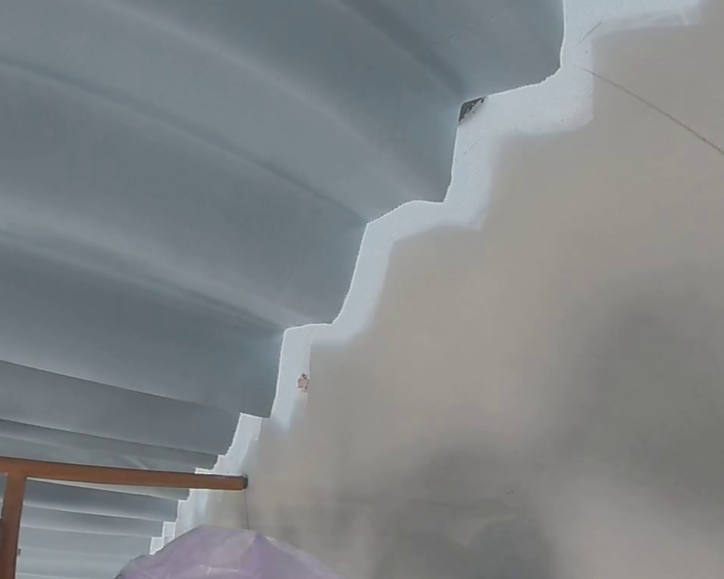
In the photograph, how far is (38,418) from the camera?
20.75 inches

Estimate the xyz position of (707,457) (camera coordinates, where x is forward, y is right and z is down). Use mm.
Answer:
(173, 209, 87)

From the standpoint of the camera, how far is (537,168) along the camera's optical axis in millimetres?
391

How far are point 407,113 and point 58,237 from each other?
1.434 feet

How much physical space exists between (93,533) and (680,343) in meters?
1.344

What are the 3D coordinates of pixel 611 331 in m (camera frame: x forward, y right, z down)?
(0.263, 0.183, 0.022)

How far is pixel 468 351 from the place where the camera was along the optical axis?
1.211 ft

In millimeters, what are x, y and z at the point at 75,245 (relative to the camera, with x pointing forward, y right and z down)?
(478, -371, -76)

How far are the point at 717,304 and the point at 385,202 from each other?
1.221ft

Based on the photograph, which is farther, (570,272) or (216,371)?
(216,371)

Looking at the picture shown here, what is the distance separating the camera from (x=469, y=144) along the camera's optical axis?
0.497 metres

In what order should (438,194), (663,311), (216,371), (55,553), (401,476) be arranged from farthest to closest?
(55,553) → (216,371) → (438,194) → (401,476) → (663,311)

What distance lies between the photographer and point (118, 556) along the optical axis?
0.980 metres

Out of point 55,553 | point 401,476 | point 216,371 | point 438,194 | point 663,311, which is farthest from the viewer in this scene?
point 55,553

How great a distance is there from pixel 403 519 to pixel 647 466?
9.34 inches

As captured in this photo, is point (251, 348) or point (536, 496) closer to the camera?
point (536, 496)

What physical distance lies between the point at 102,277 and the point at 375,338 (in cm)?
38.8

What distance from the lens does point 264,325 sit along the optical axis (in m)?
0.638

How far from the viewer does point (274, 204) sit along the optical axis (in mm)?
499

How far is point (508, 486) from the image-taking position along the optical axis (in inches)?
10.81

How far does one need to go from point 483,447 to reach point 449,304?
0.158 m

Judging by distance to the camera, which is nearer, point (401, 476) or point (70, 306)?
point (401, 476)

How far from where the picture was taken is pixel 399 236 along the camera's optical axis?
0.545 m
